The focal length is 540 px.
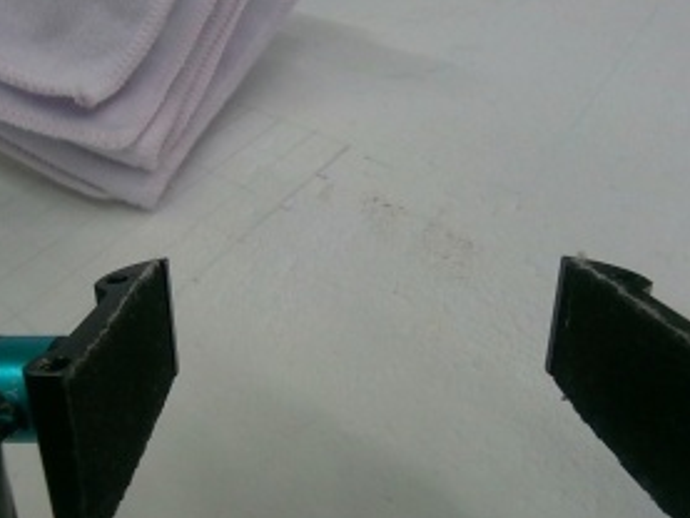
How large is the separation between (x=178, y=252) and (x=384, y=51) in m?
0.17

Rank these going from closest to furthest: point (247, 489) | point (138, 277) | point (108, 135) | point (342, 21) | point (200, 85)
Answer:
point (138, 277) < point (247, 489) < point (108, 135) < point (200, 85) < point (342, 21)

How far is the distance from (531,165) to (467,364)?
0.340 feet

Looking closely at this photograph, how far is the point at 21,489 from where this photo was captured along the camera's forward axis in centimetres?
13.4

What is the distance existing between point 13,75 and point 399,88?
17.1 centimetres

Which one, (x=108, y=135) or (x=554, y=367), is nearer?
(x=554, y=367)

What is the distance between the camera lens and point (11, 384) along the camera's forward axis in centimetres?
6.9

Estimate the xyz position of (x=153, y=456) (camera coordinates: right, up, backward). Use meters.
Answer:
(-0.052, -0.054, -0.142)

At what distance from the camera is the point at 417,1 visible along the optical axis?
345 millimetres

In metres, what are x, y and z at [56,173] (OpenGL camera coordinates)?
(-0.118, 0.035, -0.212)

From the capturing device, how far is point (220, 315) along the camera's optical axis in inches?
6.92

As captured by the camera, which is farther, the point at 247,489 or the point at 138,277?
the point at 247,489

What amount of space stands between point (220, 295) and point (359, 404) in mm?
62

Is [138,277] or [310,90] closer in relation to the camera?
[138,277]

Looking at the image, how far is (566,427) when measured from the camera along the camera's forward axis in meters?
0.15

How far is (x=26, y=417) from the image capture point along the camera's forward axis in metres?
0.07

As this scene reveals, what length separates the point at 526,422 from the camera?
0.15 m

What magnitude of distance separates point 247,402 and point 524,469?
0.251 ft

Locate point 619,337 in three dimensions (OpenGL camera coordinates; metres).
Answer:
(0.041, -0.012, -0.084)

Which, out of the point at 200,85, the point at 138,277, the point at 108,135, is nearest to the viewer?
the point at 138,277

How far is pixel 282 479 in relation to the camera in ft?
0.46

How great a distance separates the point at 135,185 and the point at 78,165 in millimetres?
23

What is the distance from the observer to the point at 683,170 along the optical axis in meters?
0.23
